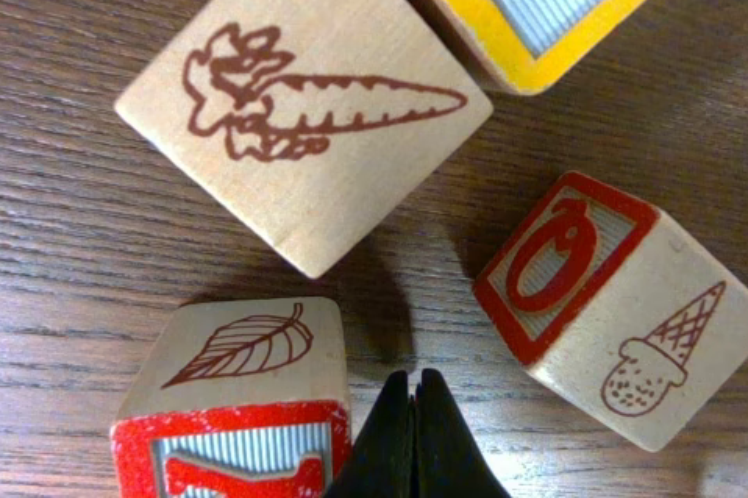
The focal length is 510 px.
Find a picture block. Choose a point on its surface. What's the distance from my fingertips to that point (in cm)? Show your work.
Where the fingertips would meet: at (415, 398), depth ≈ 9.5 cm
Picture block: at (628, 319), depth ≈ 7.2 cm
Ahead = object depth - fingertip depth = 7.2 - 9.5 = -2.3 cm
Right of the fingertips ≈ 3.1 cm
Down from the fingertips ≈ -1.9 cm
Distance = √(ahead² + right² + down²) = √((-2.3)² + 3.1² + (-1.9)²) = 4.3 cm
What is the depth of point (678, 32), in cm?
9.3
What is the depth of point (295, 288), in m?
0.094
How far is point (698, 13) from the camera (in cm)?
9.3
